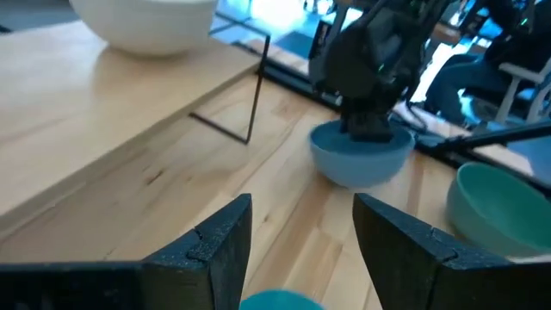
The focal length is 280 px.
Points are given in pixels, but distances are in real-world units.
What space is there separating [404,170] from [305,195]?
0.22 metres

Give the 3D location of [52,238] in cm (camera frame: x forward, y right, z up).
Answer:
(29.8, -24.4, -8.8)

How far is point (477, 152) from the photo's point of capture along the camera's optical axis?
0.57 meters

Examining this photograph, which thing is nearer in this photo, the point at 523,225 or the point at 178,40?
the point at 178,40

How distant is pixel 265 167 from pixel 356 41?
0.765 ft

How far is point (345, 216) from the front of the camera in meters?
0.41

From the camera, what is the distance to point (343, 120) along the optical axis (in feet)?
1.41

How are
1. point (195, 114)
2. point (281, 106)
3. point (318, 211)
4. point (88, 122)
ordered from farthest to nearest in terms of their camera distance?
point (281, 106) > point (195, 114) > point (318, 211) > point (88, 122)

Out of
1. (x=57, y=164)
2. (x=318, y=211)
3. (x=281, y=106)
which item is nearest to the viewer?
(x=57, y=164)

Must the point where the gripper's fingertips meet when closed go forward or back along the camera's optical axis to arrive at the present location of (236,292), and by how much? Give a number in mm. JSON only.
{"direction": "back", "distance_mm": 28}

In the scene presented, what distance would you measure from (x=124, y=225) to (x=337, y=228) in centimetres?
27.3

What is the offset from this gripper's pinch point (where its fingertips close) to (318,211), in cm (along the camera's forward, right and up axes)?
(29.4, 4.8, -5.8)

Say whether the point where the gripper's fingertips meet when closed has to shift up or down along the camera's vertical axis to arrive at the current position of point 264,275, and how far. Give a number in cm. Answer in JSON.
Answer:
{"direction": "down", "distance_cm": 11.6}

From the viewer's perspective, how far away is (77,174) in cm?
18.8

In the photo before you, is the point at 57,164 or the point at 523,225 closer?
the point at 57,164

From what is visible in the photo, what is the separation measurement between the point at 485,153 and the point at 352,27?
479 mm

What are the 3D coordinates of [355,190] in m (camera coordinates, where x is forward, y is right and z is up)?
(0.451, 0.126, -0.053)

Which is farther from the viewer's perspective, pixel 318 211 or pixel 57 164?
pixel 318 211

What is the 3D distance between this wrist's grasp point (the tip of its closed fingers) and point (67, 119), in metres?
0.22

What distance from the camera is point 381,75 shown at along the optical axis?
296 mm

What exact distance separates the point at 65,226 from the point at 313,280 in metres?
0.29

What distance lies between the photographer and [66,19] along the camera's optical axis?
100.16 inches

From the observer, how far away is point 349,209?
419 mm

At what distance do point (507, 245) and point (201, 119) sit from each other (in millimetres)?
494

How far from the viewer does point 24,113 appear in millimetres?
213

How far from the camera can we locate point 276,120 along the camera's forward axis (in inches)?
21.60

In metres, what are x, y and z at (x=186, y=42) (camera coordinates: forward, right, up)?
(0.286, -0.094, 0.119)
